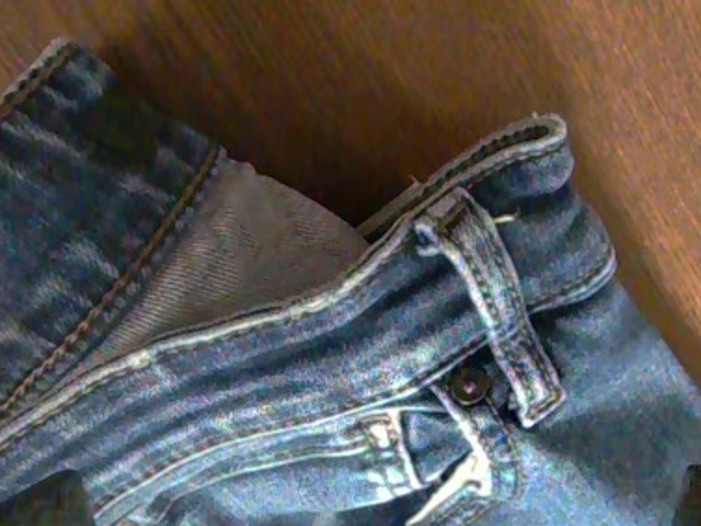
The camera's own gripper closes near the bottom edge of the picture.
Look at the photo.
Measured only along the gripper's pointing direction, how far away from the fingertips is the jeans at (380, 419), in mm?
about 43 millimetres
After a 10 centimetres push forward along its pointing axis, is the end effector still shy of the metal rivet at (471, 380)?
no
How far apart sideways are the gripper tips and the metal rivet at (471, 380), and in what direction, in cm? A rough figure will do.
right 2 centimetres
